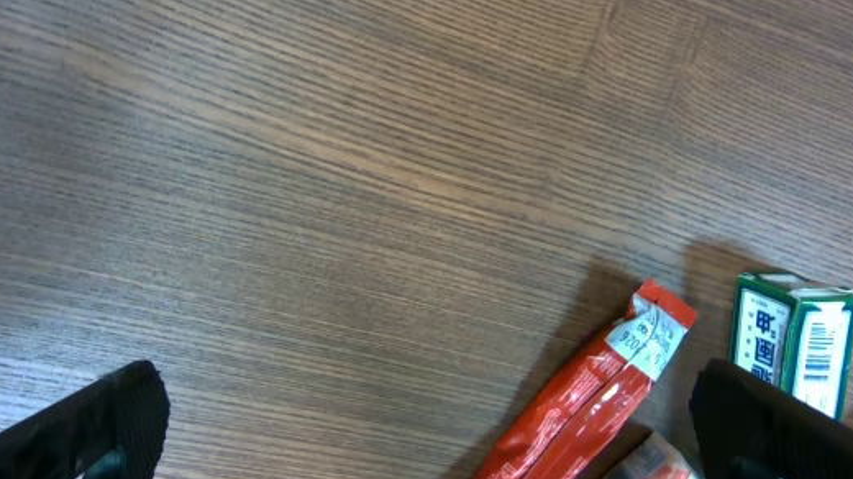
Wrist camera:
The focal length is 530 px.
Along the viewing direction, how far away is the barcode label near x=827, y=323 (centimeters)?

~18.6cm.

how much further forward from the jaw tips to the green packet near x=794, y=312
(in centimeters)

~7.9cm.

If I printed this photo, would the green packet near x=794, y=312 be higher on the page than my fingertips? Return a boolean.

True.

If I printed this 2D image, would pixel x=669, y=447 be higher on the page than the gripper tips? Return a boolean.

False.

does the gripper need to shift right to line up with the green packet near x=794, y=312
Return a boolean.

True

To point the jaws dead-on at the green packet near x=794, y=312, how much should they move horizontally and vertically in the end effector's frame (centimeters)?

Right 12.8cm; down 4.5cm.

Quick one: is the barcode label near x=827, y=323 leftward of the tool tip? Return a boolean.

False

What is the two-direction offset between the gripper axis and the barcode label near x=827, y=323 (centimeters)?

Right 14.0cm; down 4.8cm.

